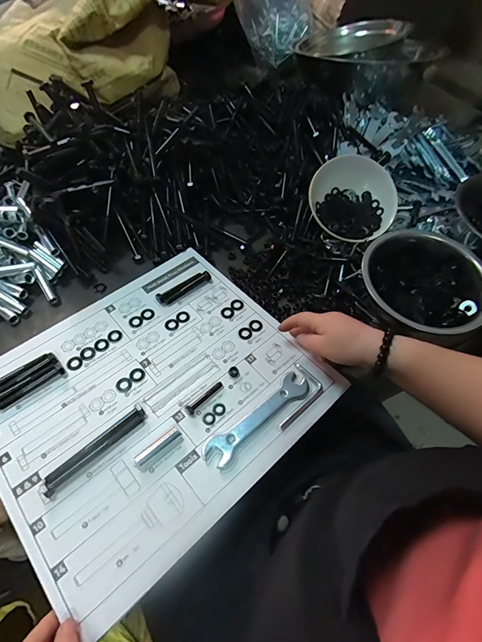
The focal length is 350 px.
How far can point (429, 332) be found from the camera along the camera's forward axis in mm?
451

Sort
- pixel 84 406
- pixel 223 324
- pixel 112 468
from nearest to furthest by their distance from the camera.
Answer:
pixel 112 468, pixel 84 406, pixel 223 324

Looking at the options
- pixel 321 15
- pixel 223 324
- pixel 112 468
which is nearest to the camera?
pixel 112 468

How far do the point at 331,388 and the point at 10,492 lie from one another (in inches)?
14.92

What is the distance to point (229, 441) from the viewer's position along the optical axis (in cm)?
40.7

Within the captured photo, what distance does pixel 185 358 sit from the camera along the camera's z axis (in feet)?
1.550

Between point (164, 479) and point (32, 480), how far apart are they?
0.142 m

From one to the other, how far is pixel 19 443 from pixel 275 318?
35.6 centimetres

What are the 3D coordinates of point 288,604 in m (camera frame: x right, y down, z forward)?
(0.032, 0.190, 0.235)

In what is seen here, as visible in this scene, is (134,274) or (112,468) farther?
(134,274)

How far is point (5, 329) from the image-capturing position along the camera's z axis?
1.645 feet

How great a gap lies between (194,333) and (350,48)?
85.5 centimetres

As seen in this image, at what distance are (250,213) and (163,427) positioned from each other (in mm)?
401

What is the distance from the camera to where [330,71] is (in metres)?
0.779

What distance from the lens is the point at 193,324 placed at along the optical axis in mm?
504

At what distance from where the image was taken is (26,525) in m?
0.352

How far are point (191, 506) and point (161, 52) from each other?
0.824 metres

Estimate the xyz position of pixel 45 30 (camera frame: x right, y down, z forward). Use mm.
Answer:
(-332, -495, 596)

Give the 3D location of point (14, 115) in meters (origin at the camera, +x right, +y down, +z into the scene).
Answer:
(-0.423, -0.386, 0.655)

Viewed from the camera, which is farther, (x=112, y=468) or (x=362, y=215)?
(x=362, y=215)

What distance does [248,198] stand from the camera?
628 millimetres

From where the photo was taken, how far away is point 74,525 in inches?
13.95

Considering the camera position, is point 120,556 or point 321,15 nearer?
point 120,556
